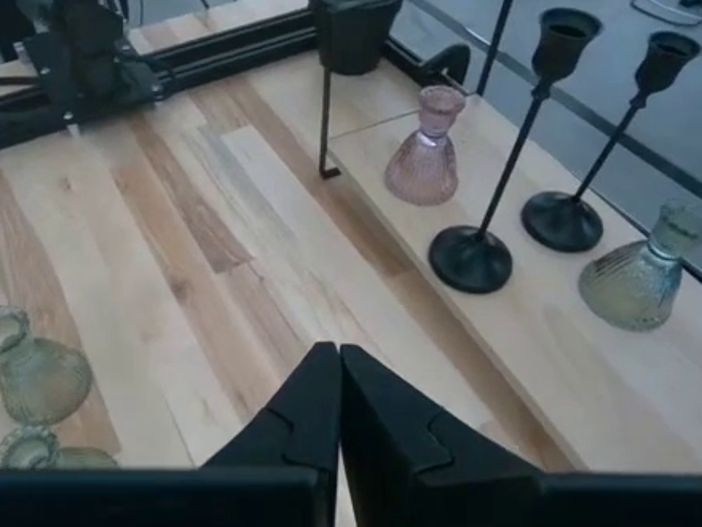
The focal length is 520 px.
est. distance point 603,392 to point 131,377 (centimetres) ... 36
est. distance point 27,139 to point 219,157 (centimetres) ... 23
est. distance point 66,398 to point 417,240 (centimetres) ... 32
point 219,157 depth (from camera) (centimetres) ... 58
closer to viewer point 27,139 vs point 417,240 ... point 417,240
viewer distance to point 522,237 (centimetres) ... 48
